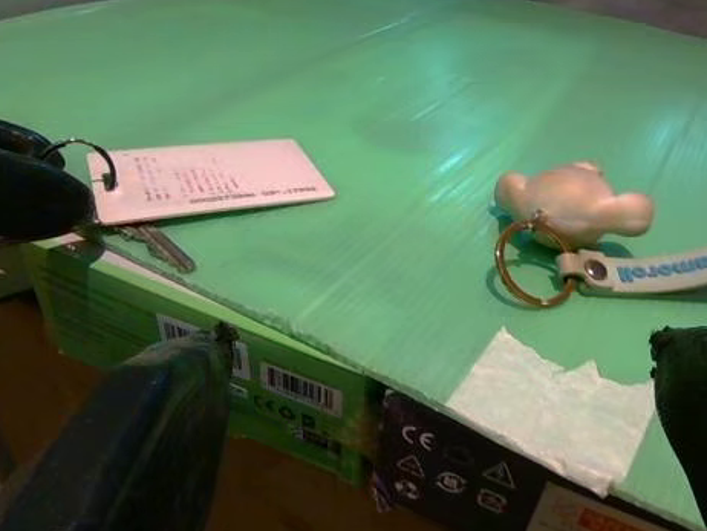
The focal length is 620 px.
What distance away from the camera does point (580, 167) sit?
21.9 centimetres

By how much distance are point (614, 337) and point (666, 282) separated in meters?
0.033

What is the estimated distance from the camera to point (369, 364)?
0.573ft

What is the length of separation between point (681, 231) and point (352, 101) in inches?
6.99

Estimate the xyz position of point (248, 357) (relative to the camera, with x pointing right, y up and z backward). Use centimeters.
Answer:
(-3.2, -2.8, -19.4)

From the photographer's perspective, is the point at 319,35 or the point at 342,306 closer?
the point at 342,306

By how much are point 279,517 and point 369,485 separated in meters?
0.067

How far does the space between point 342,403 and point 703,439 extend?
116 mm

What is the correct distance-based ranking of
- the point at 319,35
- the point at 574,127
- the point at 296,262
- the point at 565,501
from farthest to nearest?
the point at 319,35 → the point at 574,127 → the point at 296,262 → the point at 565,501

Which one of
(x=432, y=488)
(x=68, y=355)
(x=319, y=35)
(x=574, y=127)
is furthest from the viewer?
(x=319, y=35)

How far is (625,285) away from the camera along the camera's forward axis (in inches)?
7.95

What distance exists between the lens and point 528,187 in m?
0.216

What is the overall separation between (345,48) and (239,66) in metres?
0.079

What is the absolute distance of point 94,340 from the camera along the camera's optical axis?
0.771 ft

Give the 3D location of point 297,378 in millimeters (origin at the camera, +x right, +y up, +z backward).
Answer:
(-17, -34, -189)

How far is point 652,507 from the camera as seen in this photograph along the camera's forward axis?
0.142m

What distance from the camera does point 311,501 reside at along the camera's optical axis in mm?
229

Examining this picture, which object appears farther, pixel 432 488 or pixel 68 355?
pixel 68 355

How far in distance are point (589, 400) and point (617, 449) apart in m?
0.017

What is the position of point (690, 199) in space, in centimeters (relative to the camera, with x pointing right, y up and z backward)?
(14.9, 2.9, -26.7)

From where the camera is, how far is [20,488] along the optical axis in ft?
0.198

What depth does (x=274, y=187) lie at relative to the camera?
248mm

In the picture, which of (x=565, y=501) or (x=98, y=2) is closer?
(x=565, y=501)
